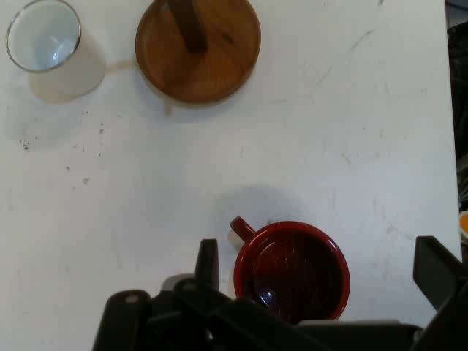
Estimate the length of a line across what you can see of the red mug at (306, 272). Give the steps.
Physical size: about 9.9 cm
Opposite edges: (234, 267), (348, 276)
Size in the image = sqrt((348 - 234)^2 + (276 - 267)^2) = 114 px
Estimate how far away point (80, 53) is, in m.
0.484
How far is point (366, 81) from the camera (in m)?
0.501
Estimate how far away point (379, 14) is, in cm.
51.5
